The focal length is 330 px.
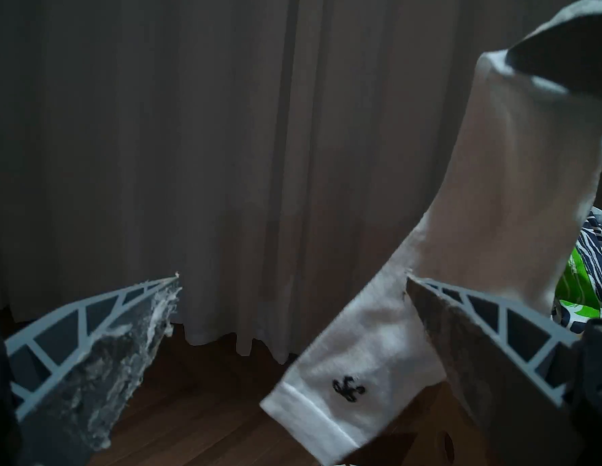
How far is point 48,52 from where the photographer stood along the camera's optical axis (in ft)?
2.520

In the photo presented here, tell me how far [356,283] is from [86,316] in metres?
1.122

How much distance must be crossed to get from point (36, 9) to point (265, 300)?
1147 mm

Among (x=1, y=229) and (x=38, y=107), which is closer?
(x=38, y=107)

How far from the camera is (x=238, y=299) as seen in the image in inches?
45.05

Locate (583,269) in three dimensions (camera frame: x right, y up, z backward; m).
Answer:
(0.220, -0.033, -0.231)

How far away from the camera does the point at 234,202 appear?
1.011 metres

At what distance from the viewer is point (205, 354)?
118.7 centimetres

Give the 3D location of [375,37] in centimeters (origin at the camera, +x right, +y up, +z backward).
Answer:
(20.8, 53.3, -82.9)

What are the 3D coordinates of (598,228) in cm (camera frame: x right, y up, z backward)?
(26.4, -0.1, -25.7)

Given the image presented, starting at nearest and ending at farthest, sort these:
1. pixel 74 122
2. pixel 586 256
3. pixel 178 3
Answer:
pixel 586 256, pixel 178 3, pixel 74 122

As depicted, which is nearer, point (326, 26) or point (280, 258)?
point (326, 26)

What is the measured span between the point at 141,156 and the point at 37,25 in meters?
0.490

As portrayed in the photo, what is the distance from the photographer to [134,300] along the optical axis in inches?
3.39

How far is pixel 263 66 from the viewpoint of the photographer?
825 mm

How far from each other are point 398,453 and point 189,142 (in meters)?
1.069

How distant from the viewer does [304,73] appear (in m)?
0.828

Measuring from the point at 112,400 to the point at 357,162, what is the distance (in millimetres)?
958

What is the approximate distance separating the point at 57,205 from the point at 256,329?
78.5cm

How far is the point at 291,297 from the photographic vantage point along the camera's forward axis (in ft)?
3.666

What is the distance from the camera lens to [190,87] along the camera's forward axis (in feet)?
2.798

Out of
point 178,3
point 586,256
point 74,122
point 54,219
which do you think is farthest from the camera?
point 54,219

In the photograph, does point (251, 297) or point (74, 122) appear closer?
point (74, 122)
